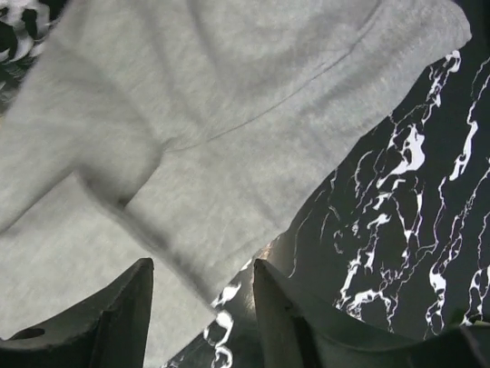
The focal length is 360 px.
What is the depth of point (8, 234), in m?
0.251
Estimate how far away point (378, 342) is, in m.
0.066
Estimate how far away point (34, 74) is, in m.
0.234
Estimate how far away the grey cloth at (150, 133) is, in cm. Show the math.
Physical span: about 21.4 cm
Opposite edges: (49, 40), (268, 241)
Apparent span = sqrt((268 - 49)^2 + (241 - 40)^2) = 297 px
Distance = focal length * physical span / apparent span = 360 * 21.4 / 297 = 25.9 cm
